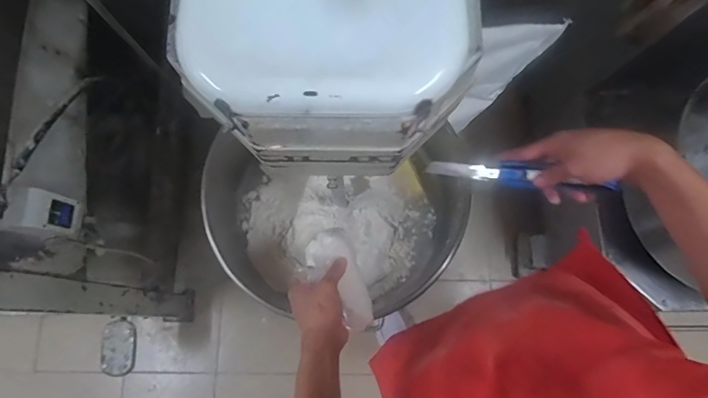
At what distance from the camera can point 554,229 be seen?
1.26m

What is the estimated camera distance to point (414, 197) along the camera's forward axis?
953mm

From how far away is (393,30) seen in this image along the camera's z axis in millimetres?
412

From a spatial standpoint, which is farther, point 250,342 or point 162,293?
point 250,342

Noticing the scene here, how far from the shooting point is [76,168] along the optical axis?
3.053ft

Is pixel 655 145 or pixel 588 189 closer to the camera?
pixel 655 145

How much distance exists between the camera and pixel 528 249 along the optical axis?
4.533ft

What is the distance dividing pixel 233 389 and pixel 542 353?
4.119 ft

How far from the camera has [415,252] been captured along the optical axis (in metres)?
0.93

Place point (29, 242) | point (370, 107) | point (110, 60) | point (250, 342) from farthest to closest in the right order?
point (250, 342) → point (110, 60) → point (29, 242) → point (370, 107)

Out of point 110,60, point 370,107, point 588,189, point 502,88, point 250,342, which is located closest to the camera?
point 370,107

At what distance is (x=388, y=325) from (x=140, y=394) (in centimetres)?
82.9

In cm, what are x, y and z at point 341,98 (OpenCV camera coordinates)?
(-1.1, -9.1, 38.3)

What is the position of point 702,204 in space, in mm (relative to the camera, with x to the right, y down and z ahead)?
(328, 5, 403)

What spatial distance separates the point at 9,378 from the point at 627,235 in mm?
1919

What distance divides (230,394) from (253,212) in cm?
81.9

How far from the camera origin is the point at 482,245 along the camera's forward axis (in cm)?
154.3

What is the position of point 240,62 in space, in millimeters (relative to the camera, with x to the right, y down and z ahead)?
(-104, -125, 391)

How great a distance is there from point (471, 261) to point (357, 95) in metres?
1.21

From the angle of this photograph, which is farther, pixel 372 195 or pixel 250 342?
pixel 250 342

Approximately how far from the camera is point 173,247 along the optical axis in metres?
1.36

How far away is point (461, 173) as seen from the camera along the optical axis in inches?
22.88

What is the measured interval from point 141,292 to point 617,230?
120.8 cm
